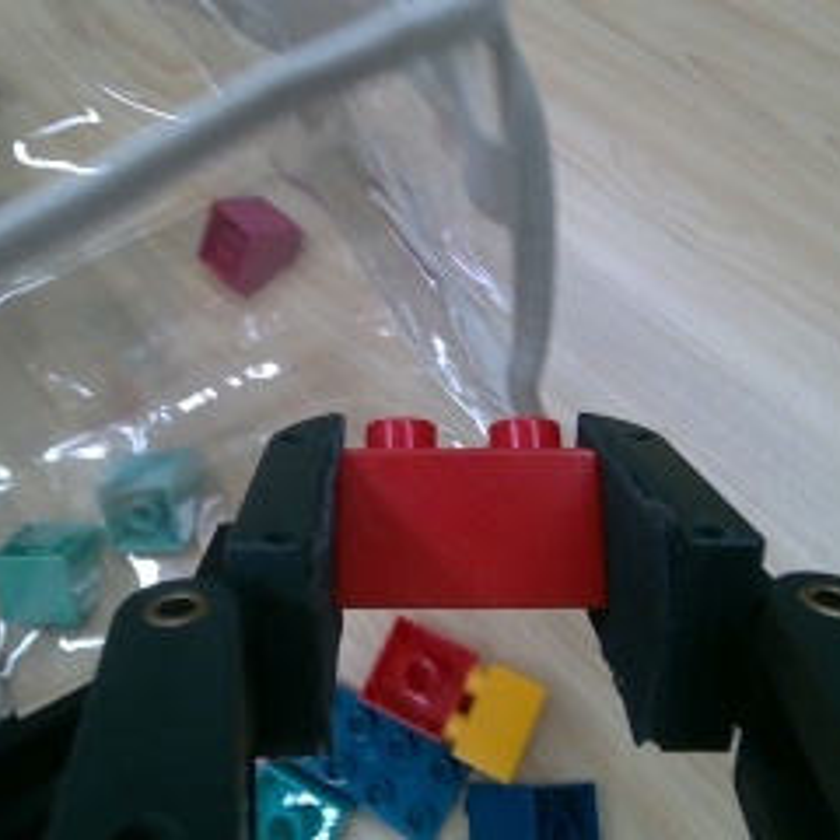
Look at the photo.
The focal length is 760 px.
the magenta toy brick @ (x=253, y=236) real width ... 4 cm.
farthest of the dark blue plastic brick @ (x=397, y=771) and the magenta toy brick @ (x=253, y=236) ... The magenta toy brick.
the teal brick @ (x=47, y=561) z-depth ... 28 cm.
